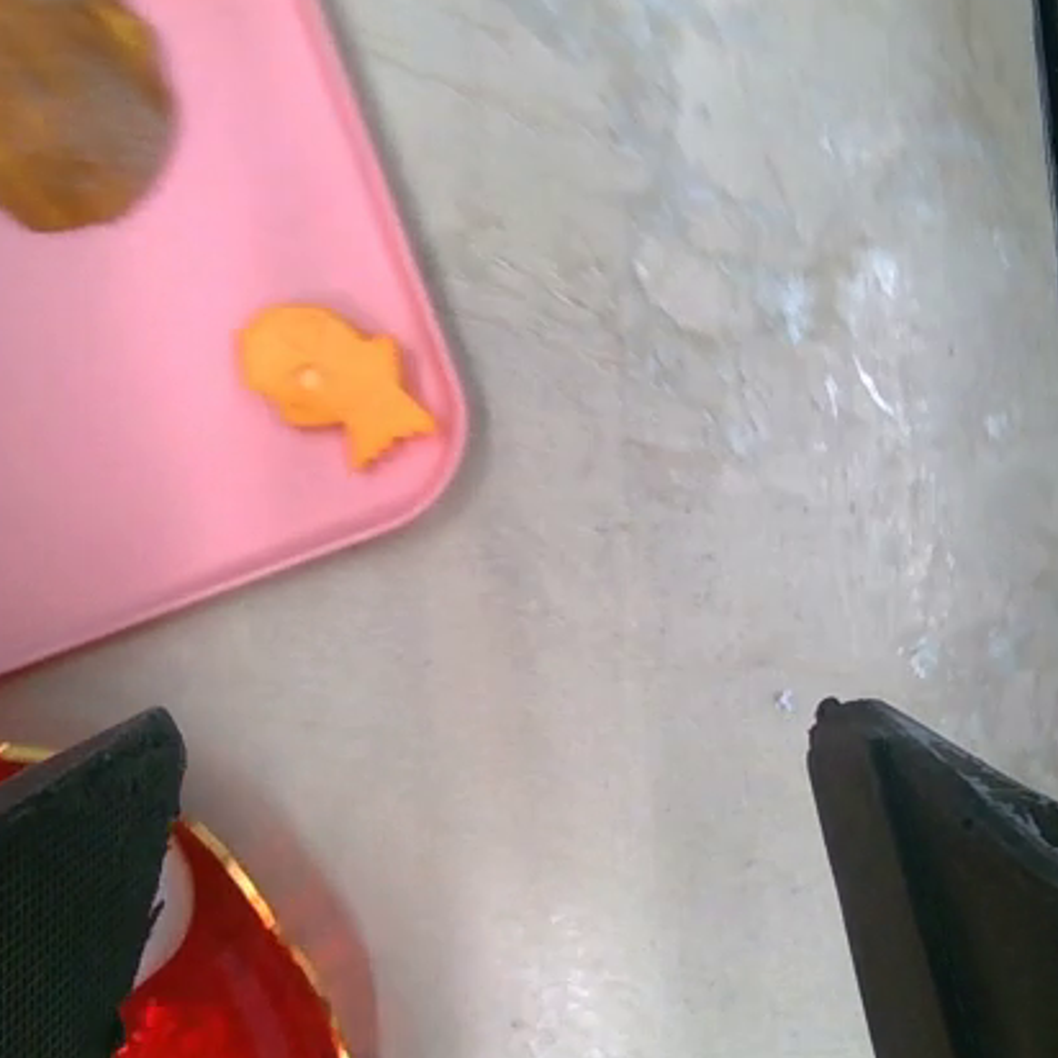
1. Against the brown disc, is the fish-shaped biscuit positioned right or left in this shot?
right
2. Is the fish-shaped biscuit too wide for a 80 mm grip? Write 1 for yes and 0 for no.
0
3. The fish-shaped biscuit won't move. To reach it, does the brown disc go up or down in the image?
down
